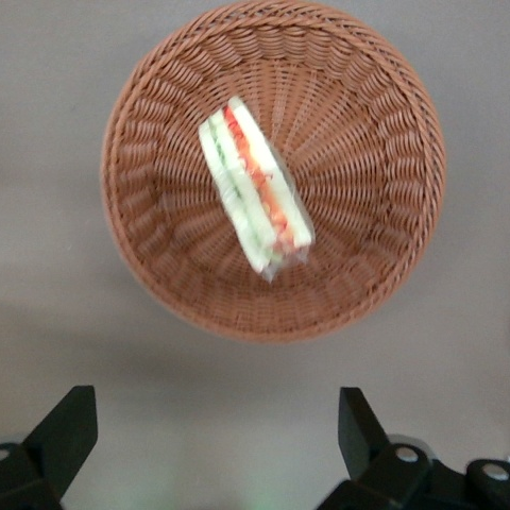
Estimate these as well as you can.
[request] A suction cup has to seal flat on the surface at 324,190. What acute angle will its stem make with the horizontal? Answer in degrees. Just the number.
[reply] 85
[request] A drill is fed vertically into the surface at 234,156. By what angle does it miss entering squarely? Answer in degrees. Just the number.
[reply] 43
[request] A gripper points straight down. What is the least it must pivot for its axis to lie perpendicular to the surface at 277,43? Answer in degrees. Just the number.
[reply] 64
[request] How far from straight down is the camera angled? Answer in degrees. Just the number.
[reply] 21
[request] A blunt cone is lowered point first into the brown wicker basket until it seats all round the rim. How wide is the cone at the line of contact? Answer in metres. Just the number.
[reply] 0.272
